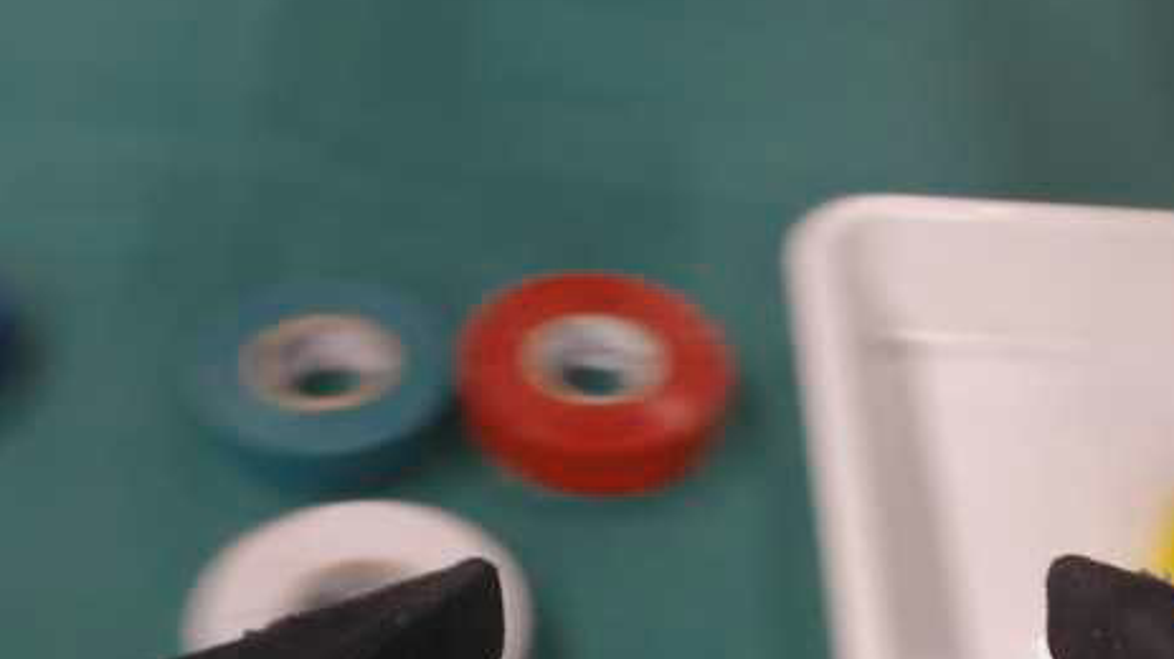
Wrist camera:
Measured across, the blue tape seen at (325,378) comes to 68 mm.
Along the camera's viewing axis, the blue tape seen at (325,378) is 461 mm out.
